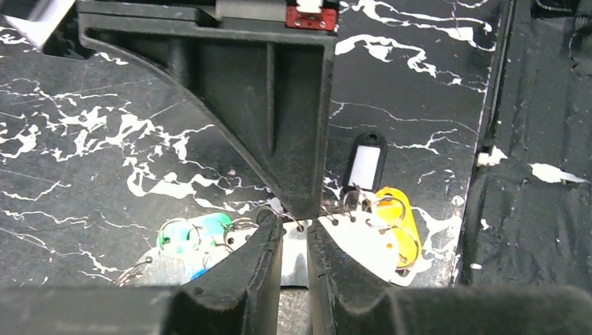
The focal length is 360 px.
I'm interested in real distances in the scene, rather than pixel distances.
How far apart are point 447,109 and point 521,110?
0.154ft

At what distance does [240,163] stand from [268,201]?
3.5 cm

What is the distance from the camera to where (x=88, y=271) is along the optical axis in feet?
0.731

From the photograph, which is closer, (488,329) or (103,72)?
(488,329)

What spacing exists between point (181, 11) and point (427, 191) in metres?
0.163

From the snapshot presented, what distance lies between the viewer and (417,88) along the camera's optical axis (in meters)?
0.253

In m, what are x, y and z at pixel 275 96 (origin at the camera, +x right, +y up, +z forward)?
(-0.009, 0.030, 0.157)

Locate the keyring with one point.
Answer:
(361, 246)

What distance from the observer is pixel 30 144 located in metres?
0.278

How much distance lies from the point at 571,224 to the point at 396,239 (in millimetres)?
100

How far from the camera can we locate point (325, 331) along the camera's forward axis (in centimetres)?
6.5

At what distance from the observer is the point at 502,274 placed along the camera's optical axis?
0.192 m

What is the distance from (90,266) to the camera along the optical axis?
8.82 inches

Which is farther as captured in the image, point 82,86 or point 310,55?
point 82,86

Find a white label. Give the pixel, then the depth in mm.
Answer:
(366, 163), 229 mm

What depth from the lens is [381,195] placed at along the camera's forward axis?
0.218 m

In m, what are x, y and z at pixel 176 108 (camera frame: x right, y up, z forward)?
(-0.090, 0.045, 0.274)

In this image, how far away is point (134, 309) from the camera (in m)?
0.032

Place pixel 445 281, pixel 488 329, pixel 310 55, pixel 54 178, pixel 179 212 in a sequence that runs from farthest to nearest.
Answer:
pixel 54 178, pixel 179 212, pixel 445 281, pixel 310 55, pixel 488 329
